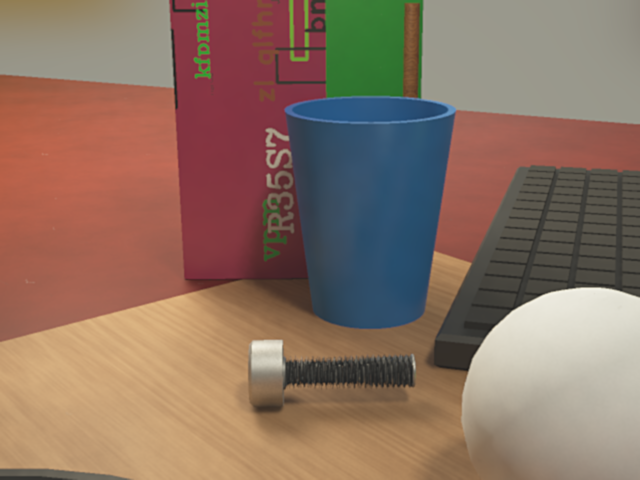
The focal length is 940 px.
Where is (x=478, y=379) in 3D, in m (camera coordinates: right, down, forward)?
(0.040, 0.035, 0.239)

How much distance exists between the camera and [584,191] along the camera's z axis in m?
0.555

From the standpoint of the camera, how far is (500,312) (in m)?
0.362

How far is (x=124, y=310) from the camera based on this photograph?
41.5 cm

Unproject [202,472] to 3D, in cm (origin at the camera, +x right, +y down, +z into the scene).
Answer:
(-3.6, 7.0, 28.4)

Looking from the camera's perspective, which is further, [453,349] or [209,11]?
[209,11]

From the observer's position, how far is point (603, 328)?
0.224 meters

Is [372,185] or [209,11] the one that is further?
[209,11]

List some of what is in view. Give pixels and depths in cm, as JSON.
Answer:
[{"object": "bolt", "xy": [283, 373], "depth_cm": 31.9}]

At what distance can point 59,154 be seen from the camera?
29.27 inches

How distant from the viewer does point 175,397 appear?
0.333 meters

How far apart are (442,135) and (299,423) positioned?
0.429 feet

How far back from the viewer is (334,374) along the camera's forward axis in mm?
322

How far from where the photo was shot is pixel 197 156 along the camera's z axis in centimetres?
43.4

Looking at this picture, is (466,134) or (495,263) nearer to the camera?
(495,263)

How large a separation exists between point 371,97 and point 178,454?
19.4 cm

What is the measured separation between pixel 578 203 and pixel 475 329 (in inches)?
7.57

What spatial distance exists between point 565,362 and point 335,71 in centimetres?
152.9
